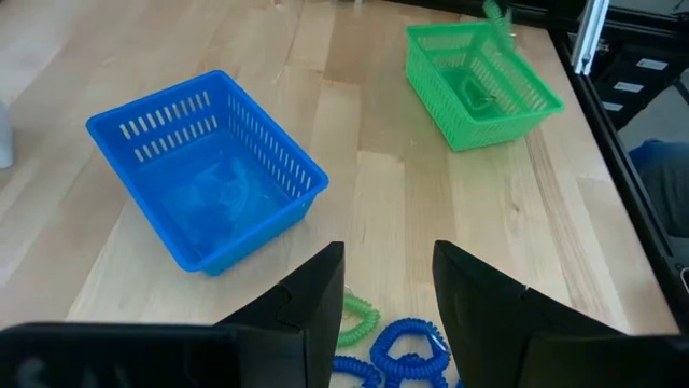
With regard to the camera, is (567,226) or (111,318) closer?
(111,318)

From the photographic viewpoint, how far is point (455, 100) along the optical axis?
1.127 ft

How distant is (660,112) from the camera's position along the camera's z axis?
6.270 ft

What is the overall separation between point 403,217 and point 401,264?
0.048 metres

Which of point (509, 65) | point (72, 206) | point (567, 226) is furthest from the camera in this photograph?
point (509, 65)

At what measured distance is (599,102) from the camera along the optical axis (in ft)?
1.525

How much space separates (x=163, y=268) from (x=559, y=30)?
64.7 cm

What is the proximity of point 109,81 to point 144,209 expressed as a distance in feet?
0.748

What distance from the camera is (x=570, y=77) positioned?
0.502 meters

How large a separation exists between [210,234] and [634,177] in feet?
1.492

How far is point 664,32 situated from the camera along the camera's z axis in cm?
56.2

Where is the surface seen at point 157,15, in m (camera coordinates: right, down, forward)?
(-0.246, -0.236, 0.448)

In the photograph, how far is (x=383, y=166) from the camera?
0.355m

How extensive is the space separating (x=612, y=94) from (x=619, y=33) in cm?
11.3

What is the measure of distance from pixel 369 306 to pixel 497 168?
8.45 inches

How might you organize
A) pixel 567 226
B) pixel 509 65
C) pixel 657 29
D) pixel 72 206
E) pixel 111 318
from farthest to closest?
pixel 657 29 → pixel 509 65 → pixel 567 226 → pixel 72 206 → pixel 111 318

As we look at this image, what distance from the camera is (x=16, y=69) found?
14.33 inches

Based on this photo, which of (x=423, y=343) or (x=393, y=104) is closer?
(x=423, y=343)

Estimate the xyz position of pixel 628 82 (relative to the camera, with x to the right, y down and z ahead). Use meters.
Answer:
(0.497, -0.204, 0.611)

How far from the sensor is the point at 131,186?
0.239m

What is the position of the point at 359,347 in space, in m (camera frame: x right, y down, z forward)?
(0.009, 0.111, 0.257)

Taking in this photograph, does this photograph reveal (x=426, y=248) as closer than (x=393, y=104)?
Yes

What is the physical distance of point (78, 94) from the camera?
1.170ft
